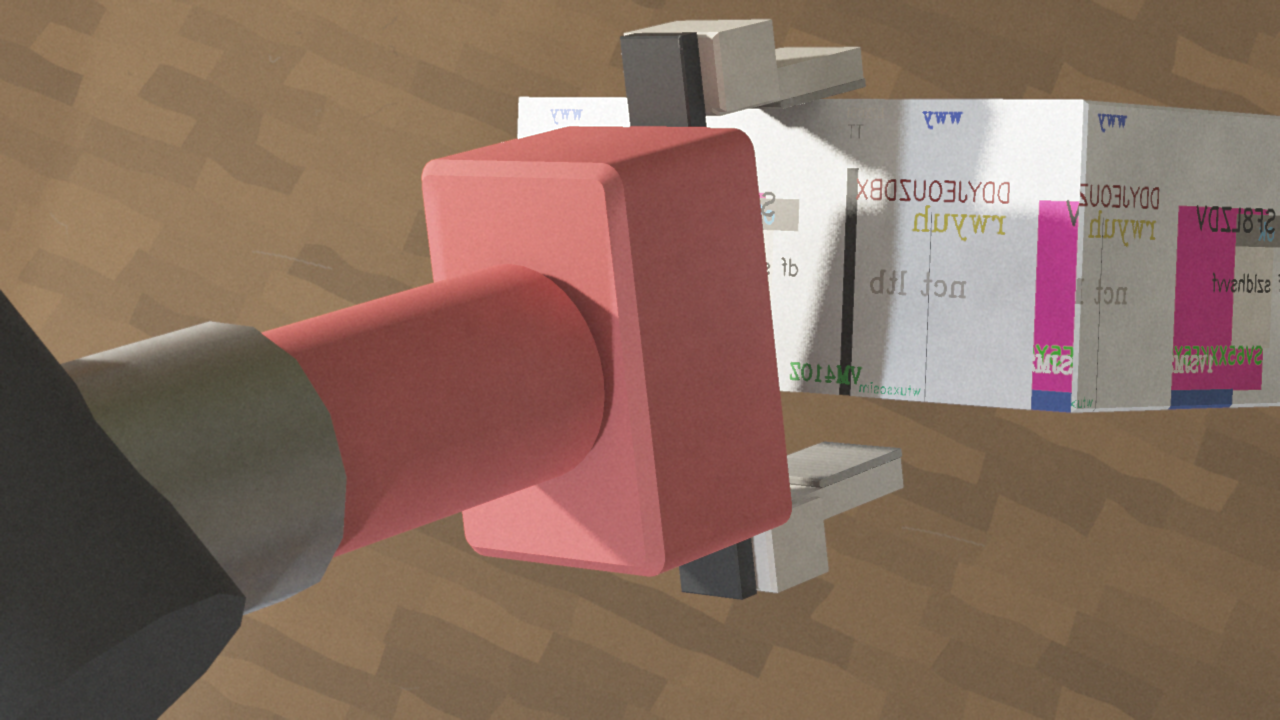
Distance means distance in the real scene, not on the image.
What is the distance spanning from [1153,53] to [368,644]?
498 mm

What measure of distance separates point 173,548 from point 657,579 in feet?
3.709

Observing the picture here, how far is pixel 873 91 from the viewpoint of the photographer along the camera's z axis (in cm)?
179.4

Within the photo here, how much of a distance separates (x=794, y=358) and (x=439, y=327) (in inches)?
4.68

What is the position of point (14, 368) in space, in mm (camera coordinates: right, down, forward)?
(-108, 1, 611)

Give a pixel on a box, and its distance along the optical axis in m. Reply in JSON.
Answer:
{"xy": [1012, 249], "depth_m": 0.743}

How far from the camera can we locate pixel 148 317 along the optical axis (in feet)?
5.791

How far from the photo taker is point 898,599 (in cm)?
172.7

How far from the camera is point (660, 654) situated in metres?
1.720

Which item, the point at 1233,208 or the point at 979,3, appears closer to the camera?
the point at 1233,208

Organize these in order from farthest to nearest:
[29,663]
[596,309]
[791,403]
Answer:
[791,403]
[596,309]
[29,663]

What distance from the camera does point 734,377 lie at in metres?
0.734

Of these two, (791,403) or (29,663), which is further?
(791,403)

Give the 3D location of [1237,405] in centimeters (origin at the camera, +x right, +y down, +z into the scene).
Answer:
(13.2, 1.0, 77.9)

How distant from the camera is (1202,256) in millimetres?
765

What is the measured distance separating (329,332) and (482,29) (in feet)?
3.736

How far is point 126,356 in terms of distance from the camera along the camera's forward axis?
25.45 inches

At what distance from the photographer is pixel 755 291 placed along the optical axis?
737mm
